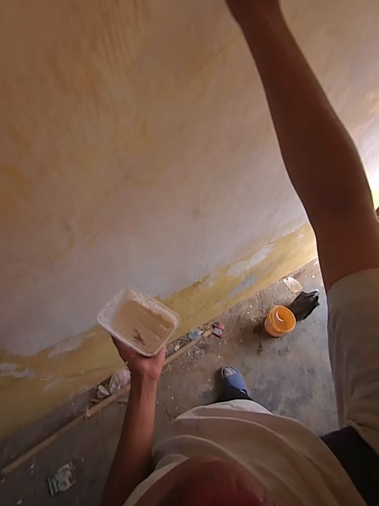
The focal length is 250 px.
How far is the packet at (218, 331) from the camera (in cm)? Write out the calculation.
Opposite edges: (218, 322), (218, 337)
Real span ≈ 10.4 cm
Apparent span = 337 − 322 = 15 px
Distance from the camera = focal length × real span / apparent span = 250 × 10.4 / 15 = 173.3 cm
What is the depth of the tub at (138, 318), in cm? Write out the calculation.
Opposite edges: (106, 304), (166, 344)
Real span ≈ 16.9 cm
Apparent span = √((166 − 106)² + (344 − 304)²) = 72 px
Distance from the camera = focal length × real span / apparent span = 250 × 16.9 / 72 = 58.7 cm
